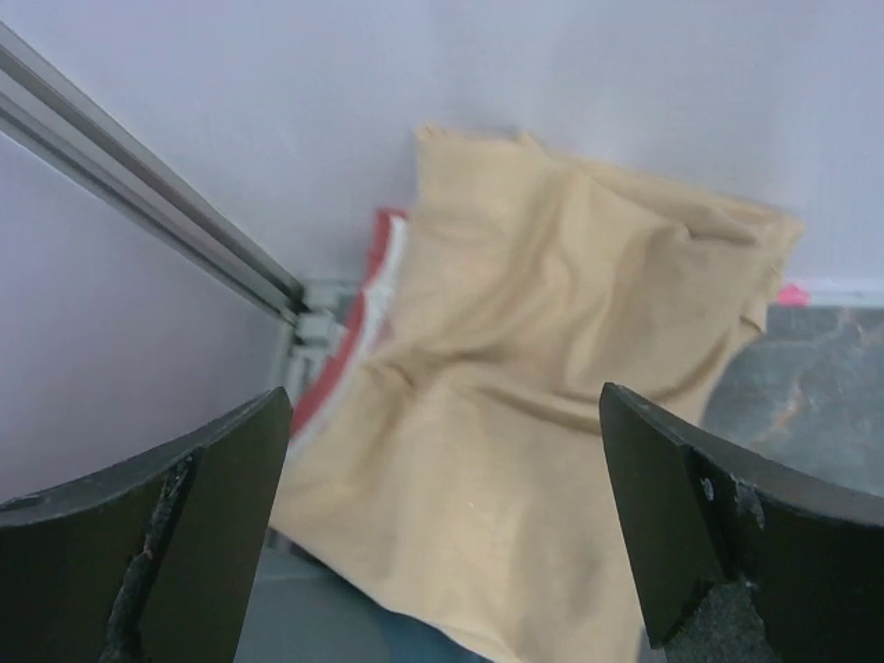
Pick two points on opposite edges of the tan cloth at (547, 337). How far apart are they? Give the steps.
Real size ≈ 24.7 cm
Endpoints: (435, 625), (614, 167)
Size in pixels = √((614 − 435)² + (625 − 167)²) = 492 px
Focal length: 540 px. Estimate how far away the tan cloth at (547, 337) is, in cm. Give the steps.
Distance from the camera = focal length × real size ÷ size in pixels = 540 × 24.7 ÷ 492 = 27.1 cm
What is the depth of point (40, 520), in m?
0.063
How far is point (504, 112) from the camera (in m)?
0.252
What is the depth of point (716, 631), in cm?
8.5
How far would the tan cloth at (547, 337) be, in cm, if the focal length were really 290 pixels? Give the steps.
Distance from the camera = focal length × real size ÷ size in pixels = 290 × 24.7 ÷ 492 = 14.6 cm
